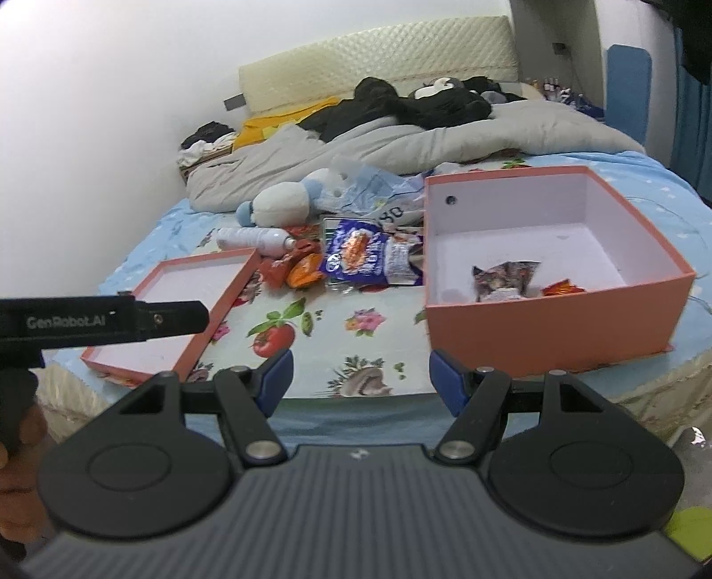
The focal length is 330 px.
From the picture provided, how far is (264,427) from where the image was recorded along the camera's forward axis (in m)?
0.06

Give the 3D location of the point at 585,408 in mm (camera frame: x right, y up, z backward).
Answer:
(58, -34, -67)

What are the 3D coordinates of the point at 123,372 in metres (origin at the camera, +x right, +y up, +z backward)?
(-0.396, -0.159, -0.426)

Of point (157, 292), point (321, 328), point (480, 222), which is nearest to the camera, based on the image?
point (321, 328)

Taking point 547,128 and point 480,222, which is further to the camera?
point 547,128

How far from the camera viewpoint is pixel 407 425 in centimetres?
33.4

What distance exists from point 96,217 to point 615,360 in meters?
1.90

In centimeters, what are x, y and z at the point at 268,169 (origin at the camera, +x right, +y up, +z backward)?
(-32.4, 37.1, -107.5)

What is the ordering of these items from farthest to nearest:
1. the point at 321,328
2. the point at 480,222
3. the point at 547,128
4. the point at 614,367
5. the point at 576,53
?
the point at 576,53 → the point at 547,128 → the point at 480,222 → the point at 321,328 → the point at 614,367

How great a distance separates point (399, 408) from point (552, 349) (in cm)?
17.5

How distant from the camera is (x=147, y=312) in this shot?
12.4 centimetres

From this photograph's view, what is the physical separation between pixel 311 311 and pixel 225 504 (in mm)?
472

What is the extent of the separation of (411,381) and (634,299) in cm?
26.0

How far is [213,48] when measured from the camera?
5.742 feet

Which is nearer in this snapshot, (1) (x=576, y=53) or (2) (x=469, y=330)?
(2) (x=469, y=330)

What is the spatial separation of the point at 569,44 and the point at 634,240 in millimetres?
2047

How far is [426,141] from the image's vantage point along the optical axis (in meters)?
0.85

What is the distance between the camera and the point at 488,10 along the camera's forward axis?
1.49 m

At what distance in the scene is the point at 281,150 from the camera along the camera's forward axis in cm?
115.6

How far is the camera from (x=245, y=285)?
2.006 feet

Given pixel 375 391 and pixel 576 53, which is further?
pixel 576 53

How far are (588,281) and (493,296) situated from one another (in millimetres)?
178

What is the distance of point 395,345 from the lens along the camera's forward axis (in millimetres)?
413
